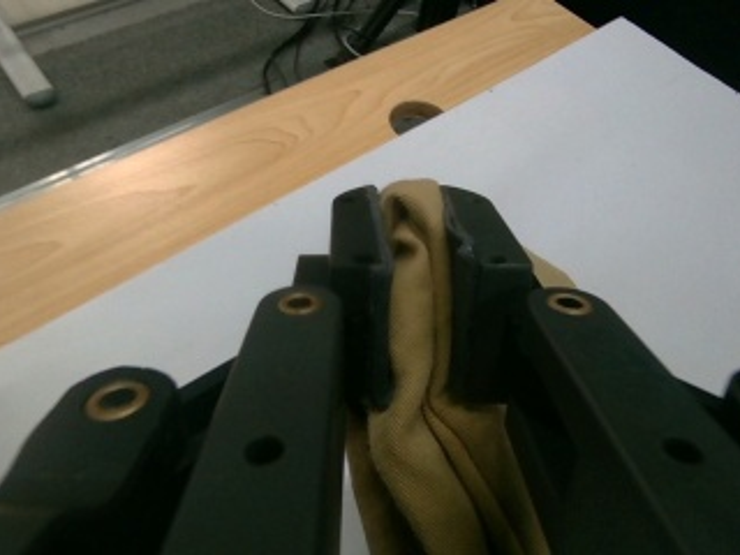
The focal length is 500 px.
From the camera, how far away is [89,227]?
29.6 cm

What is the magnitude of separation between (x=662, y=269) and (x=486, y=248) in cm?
28.0

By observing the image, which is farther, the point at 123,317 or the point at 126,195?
the point at 126,195

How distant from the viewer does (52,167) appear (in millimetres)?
1089

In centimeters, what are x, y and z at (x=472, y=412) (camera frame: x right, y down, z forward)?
(1.9, 2.5, 9.3)

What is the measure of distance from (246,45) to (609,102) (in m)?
1.252

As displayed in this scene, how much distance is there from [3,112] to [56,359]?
4.053ft

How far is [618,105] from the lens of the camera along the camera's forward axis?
1.326 feet

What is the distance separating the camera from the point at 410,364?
0.093m

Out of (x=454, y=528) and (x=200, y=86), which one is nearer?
(x=454, y=528)

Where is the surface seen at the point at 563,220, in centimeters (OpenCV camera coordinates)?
(12.6, -3.7, 32.6)

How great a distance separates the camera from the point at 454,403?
0.307 ft

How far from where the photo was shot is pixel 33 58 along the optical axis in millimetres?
1263

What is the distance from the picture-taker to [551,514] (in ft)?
0.241

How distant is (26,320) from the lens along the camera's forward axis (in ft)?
0.857

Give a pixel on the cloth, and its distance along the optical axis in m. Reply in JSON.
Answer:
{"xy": [415, 336], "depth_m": 0.094}

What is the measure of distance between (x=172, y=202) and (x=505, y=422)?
10.93 inches

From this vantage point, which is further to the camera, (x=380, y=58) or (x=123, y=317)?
(x=380, y=58)
